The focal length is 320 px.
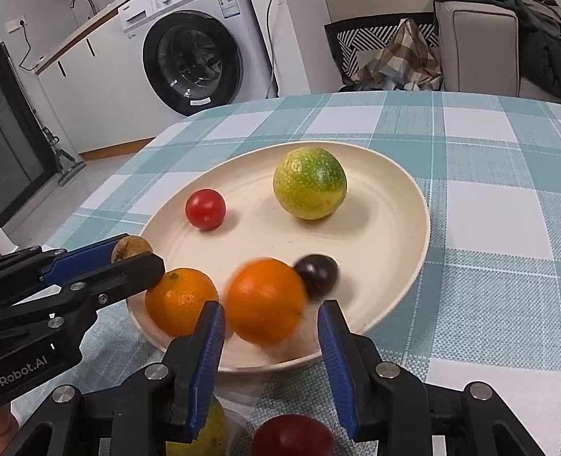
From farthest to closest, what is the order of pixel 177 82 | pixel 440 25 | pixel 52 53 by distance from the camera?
1. pixel 52 53
2. pixel 177 82
3. pixel 440 25

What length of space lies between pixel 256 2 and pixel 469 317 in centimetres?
119.3

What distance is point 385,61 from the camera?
4.192 feet

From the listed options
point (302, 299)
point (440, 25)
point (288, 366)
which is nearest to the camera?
point (288, 366)

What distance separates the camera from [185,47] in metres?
1.280

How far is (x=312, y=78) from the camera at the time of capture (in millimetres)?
1175

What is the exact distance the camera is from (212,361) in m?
0.089

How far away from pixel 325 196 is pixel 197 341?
0.125 m

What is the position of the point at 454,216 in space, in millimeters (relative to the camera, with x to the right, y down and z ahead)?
(116, -8, 191)

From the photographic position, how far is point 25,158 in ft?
5.732

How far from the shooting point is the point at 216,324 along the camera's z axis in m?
0.103

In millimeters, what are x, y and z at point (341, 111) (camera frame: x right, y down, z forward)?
(74, -141, 362)

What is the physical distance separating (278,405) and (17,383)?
0.113m

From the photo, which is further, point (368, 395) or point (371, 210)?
point (371, 210)

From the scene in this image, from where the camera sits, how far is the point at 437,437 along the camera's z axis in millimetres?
100

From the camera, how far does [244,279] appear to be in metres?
0.147

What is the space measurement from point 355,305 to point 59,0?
2988mm

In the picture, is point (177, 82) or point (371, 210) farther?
point (177, 82)

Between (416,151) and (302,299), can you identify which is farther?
(416,151)

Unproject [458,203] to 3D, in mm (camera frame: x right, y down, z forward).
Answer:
(126, -17, 199)

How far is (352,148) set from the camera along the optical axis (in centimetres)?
23.3

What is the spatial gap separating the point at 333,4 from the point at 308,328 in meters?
1.676

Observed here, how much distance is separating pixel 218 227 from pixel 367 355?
0.177 m
